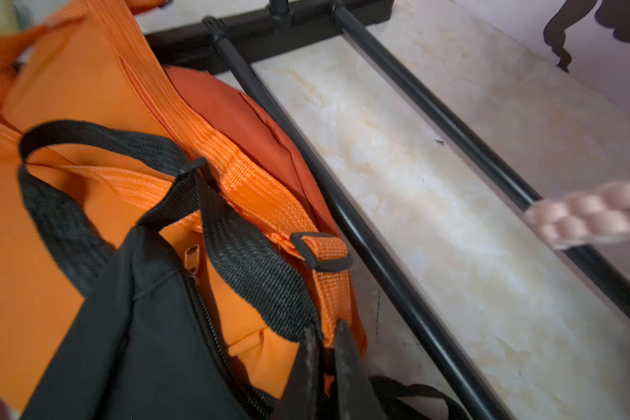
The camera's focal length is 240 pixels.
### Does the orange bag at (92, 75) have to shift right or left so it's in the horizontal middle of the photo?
Right

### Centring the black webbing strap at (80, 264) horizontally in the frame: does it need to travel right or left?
Right

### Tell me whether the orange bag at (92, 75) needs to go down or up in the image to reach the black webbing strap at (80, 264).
Down

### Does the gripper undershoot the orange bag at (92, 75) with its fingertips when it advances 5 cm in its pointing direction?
Yes

